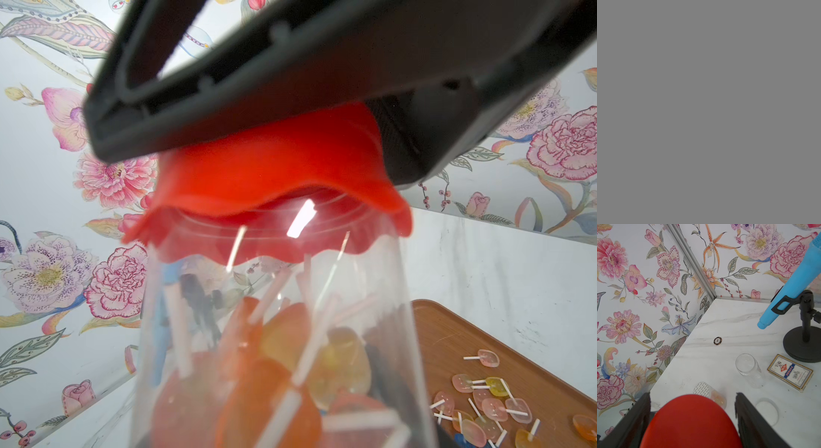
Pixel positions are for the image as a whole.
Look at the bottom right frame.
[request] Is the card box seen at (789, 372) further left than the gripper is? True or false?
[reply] False.
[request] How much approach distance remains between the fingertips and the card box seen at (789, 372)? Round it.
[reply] Estimated 20 centimetres.
